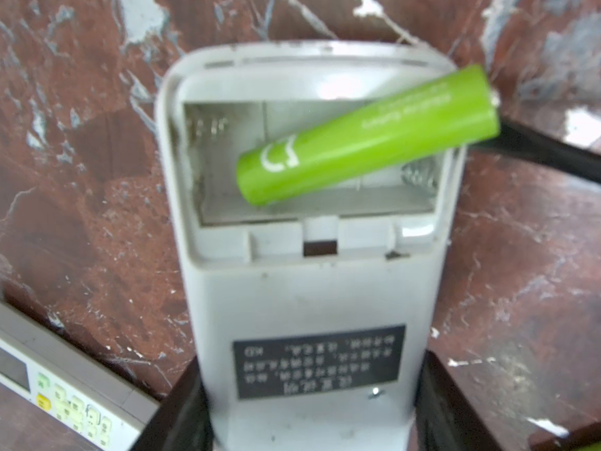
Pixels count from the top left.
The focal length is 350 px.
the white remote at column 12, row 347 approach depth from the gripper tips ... 6 cm
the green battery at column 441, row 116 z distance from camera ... 5 cm
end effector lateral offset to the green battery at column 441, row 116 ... 2 cm to the right
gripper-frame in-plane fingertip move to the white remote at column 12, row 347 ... 15 cm to the left, 6 cm down
